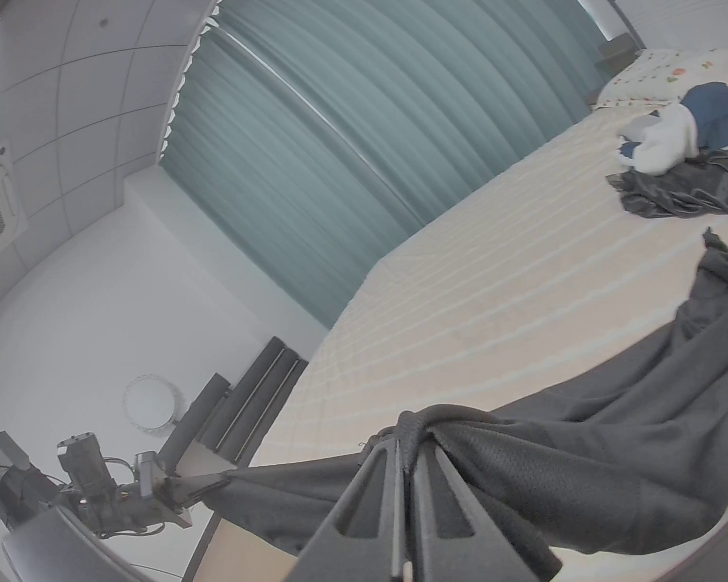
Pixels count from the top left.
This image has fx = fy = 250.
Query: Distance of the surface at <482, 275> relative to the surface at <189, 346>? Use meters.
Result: The distance is about 2.603 m.
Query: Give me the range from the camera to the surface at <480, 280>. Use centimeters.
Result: It's about 52.4 cm away.
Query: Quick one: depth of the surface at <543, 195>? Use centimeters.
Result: Somewhere near 57.4 cm.
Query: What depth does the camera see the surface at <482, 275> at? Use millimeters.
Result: Somewhere near 530 mm.
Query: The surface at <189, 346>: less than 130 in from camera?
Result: yes
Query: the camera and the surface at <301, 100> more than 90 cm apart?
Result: yes
